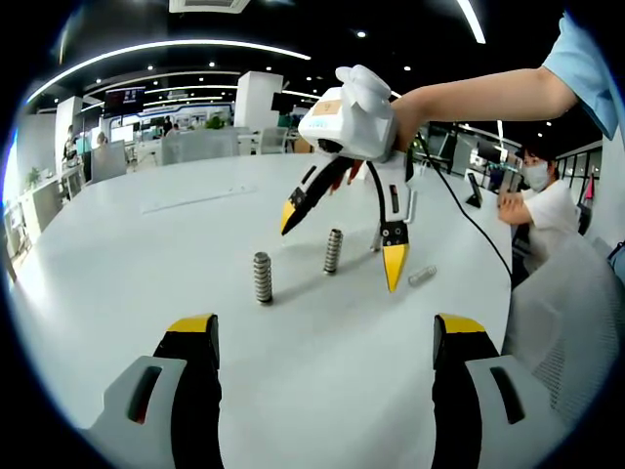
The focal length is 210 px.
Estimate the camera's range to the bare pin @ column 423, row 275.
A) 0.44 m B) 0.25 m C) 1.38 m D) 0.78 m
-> B) 0.25 m
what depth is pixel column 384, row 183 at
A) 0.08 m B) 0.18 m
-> B) 0.18 m
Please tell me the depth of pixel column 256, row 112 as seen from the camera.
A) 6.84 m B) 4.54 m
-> B) 4.54 m
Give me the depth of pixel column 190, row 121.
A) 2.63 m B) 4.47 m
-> B) 4.47 m
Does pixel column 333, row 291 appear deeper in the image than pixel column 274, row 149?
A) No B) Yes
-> A) No
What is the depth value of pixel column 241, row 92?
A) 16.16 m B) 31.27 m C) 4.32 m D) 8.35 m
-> C) 4.32 m
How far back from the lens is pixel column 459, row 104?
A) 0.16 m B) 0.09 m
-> A) 0.16 m
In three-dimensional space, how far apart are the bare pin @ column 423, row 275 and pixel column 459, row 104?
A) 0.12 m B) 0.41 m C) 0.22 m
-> C) 0.22 m
